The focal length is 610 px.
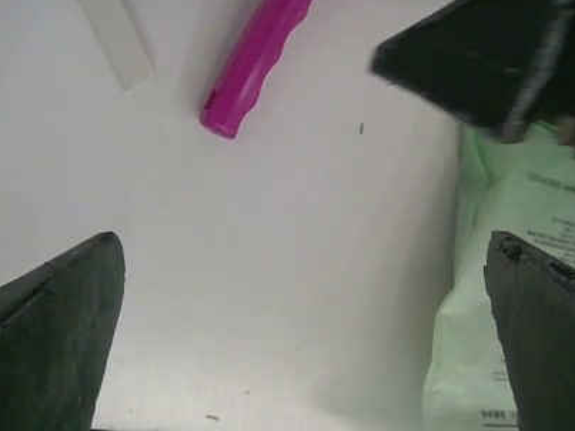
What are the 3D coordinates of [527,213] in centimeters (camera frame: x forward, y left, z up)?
(40.0, -15.9, 0.2)

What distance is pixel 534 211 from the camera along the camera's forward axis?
40.2 cm

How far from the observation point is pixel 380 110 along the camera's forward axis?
410mm

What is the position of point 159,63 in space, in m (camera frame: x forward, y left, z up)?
(0.353, 0.074, 0.088)

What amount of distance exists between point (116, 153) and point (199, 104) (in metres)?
0.056

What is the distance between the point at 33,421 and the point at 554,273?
0.093 metres

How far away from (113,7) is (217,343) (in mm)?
205

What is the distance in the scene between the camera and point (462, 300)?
1.284ft

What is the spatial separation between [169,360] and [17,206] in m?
0.123

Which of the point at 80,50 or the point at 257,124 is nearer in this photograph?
the point at 80,50

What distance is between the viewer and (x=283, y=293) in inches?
15.53

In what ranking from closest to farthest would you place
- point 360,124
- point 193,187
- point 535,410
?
point 535,410, point 193,187, point 360,124

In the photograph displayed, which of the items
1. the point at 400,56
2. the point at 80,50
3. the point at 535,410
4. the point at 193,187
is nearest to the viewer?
the point at 535,410

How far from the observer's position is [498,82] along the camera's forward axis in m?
0.215

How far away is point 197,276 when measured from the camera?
0.373 meters

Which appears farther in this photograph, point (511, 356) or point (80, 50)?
point (80, 50)

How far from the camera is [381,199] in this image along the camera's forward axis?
1.363ft

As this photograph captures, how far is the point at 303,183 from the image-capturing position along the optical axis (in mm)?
393

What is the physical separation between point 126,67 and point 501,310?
0.268 m

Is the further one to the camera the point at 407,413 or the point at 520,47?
the point at 407,413

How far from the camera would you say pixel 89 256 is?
12.7 centimetres

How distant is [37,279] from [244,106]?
251mm

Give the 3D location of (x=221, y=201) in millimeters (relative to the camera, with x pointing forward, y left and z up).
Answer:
(375, 39, 9)
